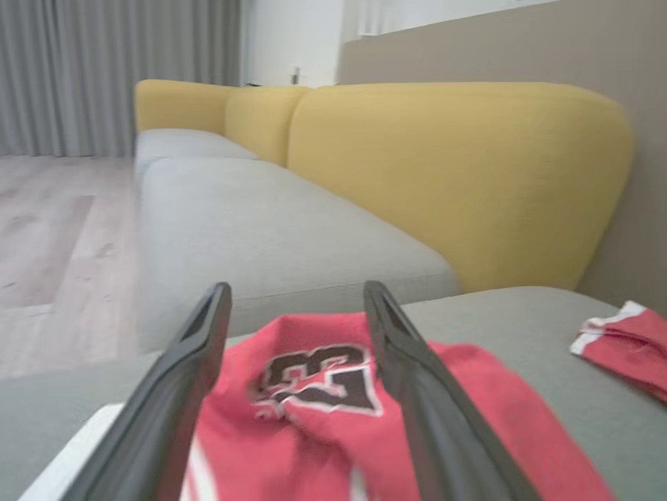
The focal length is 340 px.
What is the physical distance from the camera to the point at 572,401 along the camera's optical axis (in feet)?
0.970

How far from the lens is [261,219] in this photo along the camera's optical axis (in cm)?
66.8

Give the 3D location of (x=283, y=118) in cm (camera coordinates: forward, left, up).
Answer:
(151.8, 22.6, 58.5)

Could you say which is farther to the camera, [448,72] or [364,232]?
[448,72]

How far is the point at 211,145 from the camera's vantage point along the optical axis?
5.655ft

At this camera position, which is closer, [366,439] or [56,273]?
[366,439]

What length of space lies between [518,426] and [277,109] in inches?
62.19

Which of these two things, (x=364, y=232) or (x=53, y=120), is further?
(x=53, y=120)

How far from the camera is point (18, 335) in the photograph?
0.735 m

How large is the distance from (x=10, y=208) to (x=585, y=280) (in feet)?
7.370

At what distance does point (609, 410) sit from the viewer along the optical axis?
0.293 meters

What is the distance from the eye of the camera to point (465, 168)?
0.720 meters

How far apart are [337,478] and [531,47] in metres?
1.092

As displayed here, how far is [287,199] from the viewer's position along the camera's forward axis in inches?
32.90

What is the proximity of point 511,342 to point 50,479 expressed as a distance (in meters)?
0.409

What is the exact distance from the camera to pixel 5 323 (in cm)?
76.2

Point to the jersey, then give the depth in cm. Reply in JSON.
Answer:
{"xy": [309, 396], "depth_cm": 20.2}

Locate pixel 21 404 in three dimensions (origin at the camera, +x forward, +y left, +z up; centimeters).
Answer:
(21.2, 22.7, -11.2)
